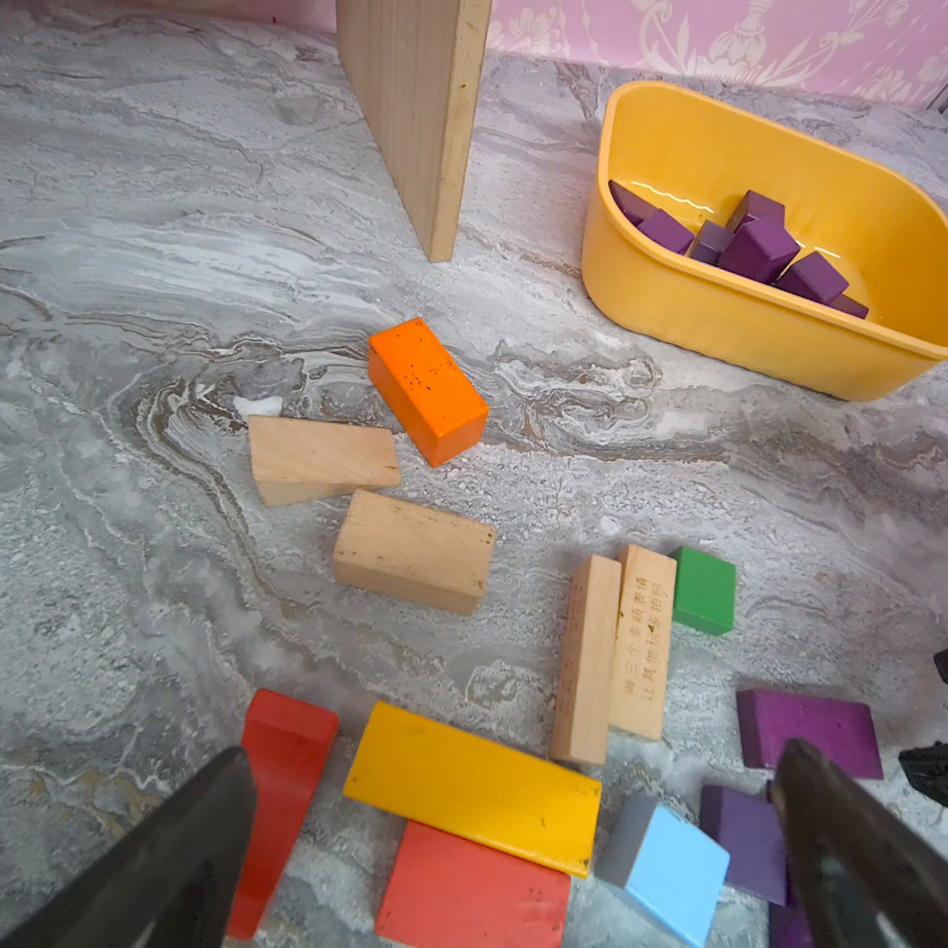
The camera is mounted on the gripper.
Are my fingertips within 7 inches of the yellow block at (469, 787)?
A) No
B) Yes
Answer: B
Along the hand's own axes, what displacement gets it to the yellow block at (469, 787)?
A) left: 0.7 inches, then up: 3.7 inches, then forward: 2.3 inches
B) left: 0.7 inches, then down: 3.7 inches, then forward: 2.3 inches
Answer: B
